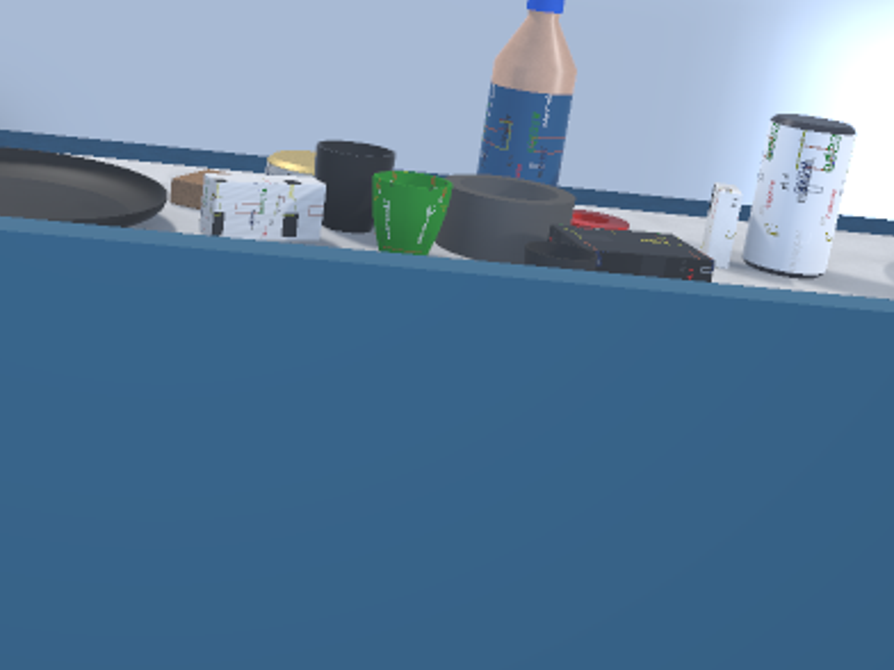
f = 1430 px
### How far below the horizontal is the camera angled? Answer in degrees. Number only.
17

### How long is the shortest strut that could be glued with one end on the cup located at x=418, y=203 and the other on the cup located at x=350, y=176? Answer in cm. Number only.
2

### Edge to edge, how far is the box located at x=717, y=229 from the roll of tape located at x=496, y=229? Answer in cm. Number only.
12

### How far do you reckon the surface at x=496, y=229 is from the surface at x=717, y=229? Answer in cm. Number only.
20

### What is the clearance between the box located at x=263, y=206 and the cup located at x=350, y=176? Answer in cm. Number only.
2

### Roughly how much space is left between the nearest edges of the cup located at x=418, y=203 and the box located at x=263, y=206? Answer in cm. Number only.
3

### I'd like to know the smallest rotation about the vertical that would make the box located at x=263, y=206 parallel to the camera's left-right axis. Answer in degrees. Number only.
30

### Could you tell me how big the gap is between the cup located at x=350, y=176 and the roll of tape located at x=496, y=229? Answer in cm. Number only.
4

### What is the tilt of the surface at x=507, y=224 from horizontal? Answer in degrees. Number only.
90

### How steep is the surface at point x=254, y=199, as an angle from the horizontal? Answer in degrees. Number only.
90

